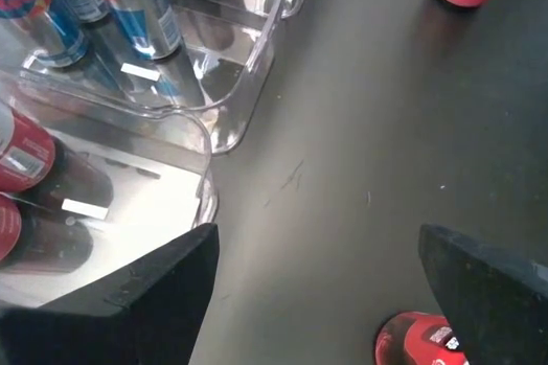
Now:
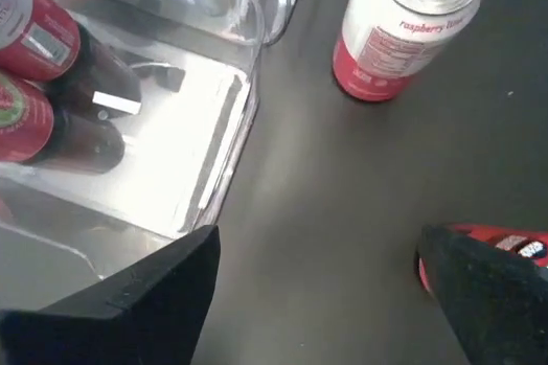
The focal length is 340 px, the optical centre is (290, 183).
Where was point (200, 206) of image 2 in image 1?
hidden
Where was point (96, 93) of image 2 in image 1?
[66, 200]
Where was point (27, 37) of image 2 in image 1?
[5, 156]
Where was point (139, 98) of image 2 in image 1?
[109, 202]
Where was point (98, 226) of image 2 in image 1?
hidden
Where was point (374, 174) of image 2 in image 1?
[326, 267]
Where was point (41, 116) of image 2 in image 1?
[9, 225]
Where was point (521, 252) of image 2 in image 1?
[448, 344]
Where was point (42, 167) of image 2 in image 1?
[4, 273]
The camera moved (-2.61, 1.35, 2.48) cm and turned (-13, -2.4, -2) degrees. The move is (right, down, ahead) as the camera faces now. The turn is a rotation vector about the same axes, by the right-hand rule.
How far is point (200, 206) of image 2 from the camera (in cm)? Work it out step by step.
Same point in image 1: hidden, so can't triangulate
Depth by eye ≈ 26.8 cm
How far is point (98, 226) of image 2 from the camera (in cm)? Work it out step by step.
Same point in image 1: hidden, so can't triangulate
Depth by eye ≈ 26.7 cm
